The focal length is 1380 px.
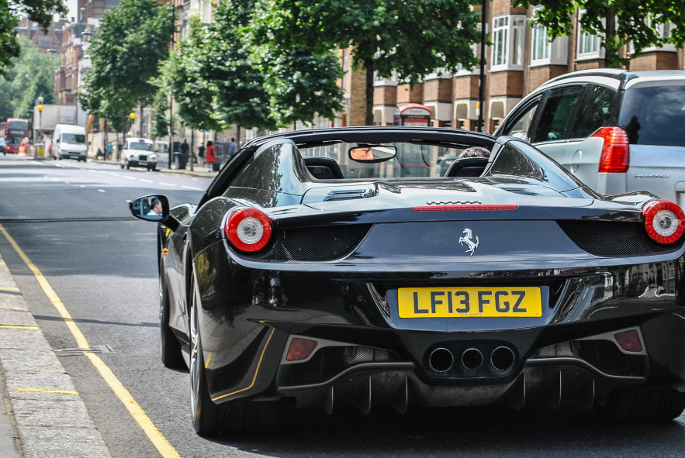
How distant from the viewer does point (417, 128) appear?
6712mm

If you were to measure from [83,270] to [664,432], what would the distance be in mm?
9647

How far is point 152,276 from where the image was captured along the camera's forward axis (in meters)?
14.0

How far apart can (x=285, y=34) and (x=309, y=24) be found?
1.04m

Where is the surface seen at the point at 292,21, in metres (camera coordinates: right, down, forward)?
(-1.66, -6.87, 45.76)

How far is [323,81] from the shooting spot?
2369 inches

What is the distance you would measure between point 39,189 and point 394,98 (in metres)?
33.7

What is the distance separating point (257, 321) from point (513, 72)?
1932 inches

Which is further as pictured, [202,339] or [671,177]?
[671,177]

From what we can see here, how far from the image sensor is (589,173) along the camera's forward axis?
11.0 m

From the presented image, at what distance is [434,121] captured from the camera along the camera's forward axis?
61.0 meters

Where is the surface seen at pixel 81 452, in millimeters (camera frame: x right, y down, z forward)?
(-1034, 888, 5494)

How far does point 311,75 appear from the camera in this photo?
6001 cm

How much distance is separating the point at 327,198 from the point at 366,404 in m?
0.85

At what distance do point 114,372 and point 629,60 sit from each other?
24.1m

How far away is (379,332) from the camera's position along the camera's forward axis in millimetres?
5253

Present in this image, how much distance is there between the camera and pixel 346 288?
526cm

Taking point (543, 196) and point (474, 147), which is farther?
point (474, 147)

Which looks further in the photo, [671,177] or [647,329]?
[671,177]

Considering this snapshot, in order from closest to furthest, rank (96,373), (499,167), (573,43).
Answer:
(499,167), (96,373), (573,43)

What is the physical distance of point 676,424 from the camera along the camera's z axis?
611 centimetres

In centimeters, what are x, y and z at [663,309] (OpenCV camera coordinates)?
(130, 33, 555)

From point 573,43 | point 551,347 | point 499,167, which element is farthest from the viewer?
point 573,43
